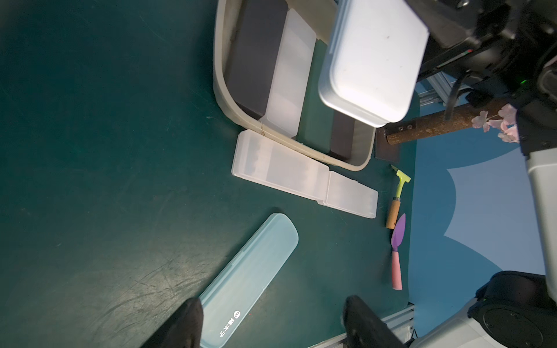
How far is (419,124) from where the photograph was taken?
1.564 feet

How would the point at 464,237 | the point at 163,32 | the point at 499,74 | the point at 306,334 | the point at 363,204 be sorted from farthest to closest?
the point at 464,237
the point at 363,204
the point at 306,334
the point at 163,32
the point at 499,74

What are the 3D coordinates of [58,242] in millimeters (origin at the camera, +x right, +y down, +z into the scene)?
(-218, 58, 194)

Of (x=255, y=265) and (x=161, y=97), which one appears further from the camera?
(x=255, y=265)

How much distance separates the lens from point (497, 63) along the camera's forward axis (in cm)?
17.2

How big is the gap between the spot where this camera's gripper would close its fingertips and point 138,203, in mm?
213

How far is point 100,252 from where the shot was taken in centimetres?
21.2

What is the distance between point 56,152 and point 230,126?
0.611 ft

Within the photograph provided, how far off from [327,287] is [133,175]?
1.358ft

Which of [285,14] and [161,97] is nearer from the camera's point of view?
[161,97]

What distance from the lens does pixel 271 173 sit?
1.040 ft

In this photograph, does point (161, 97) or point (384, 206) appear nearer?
point (161, 97)

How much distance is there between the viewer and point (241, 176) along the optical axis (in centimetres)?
29.4

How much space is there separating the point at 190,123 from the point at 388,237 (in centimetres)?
59.5

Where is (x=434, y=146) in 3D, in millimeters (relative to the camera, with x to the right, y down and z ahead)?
(543, -108, 666)

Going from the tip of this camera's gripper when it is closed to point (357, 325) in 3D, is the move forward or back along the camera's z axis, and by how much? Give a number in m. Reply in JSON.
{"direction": "back", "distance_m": 0.017}

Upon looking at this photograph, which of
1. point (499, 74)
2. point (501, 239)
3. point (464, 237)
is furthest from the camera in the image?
point (464, 237)

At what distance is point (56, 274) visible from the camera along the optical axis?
19.4 cm

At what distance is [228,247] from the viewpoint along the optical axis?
0.976ft

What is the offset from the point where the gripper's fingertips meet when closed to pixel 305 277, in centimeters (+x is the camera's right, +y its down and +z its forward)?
(6.0, 13.3, 29.6)

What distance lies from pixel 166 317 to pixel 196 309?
0.227 metres

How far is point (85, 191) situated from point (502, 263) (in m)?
0.912

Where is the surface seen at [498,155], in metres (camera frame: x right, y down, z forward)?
(0.639, -0.067, 0.557)

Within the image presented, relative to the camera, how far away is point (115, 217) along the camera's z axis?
0.718ft

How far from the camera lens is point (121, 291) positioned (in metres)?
0.223

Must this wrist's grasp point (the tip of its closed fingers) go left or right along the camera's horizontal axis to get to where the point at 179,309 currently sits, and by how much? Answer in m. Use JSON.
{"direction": "left", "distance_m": 0.039}

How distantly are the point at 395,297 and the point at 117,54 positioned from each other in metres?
0.829
